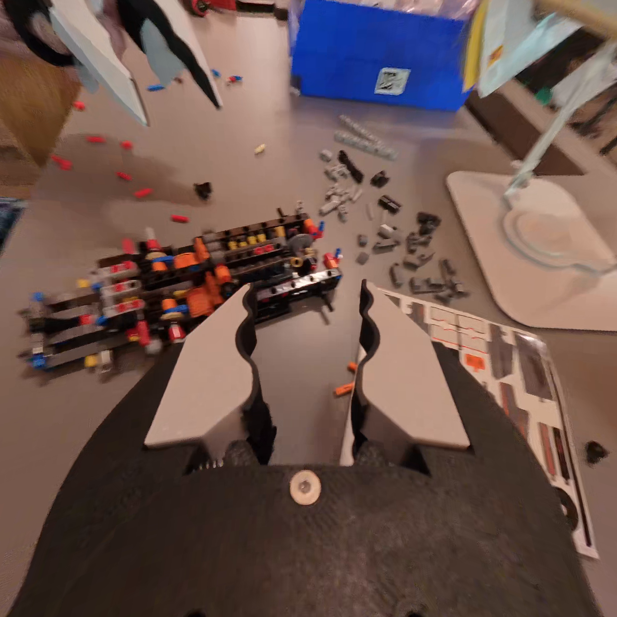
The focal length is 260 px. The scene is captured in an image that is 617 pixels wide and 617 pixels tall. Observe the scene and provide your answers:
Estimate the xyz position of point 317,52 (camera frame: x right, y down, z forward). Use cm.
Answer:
(1.2, -35.1, 35.4)

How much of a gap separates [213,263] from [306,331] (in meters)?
0.087

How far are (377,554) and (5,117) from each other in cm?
92.6

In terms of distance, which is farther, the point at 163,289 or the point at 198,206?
the point at 198,206

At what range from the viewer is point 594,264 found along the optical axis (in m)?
0.273

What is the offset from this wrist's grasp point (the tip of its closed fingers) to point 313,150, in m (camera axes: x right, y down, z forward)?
(0.006, -0.190, 0.183)

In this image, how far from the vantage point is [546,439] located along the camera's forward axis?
0.183 m

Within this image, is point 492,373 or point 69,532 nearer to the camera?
point 69,532

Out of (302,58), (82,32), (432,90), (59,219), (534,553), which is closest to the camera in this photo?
(534,553)

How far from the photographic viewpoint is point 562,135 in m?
0.435

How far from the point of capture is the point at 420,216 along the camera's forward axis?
28.7cm

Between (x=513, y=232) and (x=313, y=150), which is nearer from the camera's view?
(x=513, y=232)

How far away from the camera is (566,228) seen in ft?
0.990

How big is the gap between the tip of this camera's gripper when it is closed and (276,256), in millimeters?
71

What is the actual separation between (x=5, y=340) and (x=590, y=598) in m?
0.291

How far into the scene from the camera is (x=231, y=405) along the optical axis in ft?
0.226

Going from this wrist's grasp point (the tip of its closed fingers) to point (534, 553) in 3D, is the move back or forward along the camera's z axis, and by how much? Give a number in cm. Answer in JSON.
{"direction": "back", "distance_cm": 10.8}

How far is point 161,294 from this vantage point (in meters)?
0.184

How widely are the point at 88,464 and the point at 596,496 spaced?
0.925 ft

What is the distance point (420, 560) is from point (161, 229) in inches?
11.03

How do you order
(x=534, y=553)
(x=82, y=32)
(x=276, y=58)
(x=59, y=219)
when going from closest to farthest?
(x=534, y=553) → (x=82, y=32) → (x=59, y=219) → (x=276, y=58)

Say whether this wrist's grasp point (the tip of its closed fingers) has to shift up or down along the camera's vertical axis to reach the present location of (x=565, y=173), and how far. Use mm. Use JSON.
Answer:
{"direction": "up", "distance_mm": 181}

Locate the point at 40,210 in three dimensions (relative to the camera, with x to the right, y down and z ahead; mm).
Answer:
(-247, -90, 238)

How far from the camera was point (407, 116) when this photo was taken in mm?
407

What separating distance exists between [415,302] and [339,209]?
125 millimetres

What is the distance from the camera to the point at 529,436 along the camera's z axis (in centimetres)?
18.2

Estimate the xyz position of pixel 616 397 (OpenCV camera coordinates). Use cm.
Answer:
(25.0, 7.3, 21.1)
